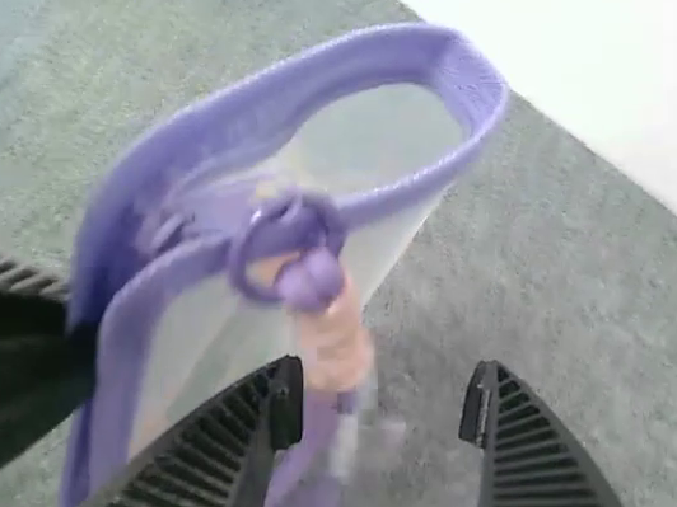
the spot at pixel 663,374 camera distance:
0.347 metres
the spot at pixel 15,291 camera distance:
0.124 metres
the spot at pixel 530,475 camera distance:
0.089 metres
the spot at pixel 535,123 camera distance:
0.443 metres
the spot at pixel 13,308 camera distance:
0.124 metres
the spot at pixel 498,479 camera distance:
0.089 metres
